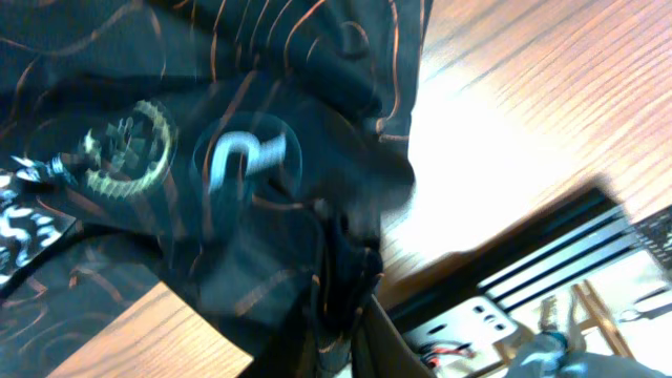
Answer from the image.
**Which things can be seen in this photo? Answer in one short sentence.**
A dark patterned cloth, a light wooden surface, dark gripper fingers and a white and black object with wires are in view.

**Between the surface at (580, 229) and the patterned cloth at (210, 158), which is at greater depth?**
the surface at (580, 229)

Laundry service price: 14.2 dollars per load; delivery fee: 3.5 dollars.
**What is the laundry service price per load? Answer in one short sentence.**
The laundry service price is 14.2 dollars per load.

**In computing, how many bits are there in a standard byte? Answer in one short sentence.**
A standard byte has eight bits.

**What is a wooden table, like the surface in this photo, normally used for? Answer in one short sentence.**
It is normally used for putting things on while working or eating.

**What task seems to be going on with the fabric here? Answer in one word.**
Folding

